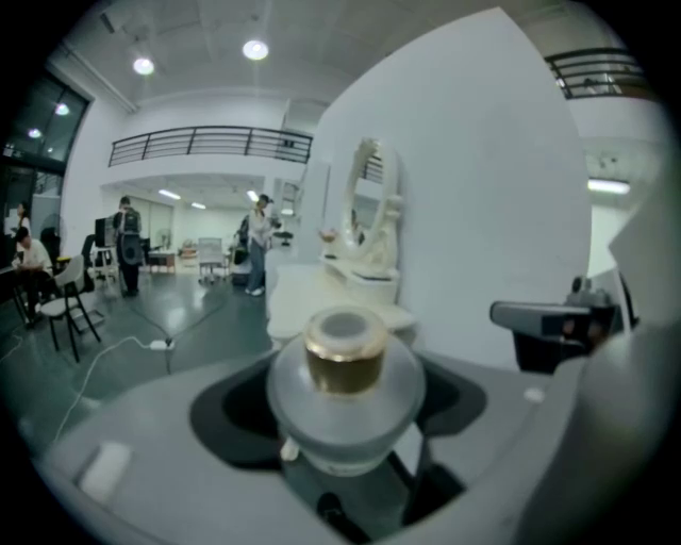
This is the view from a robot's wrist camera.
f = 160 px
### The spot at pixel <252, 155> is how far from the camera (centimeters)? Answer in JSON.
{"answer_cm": 285.9}

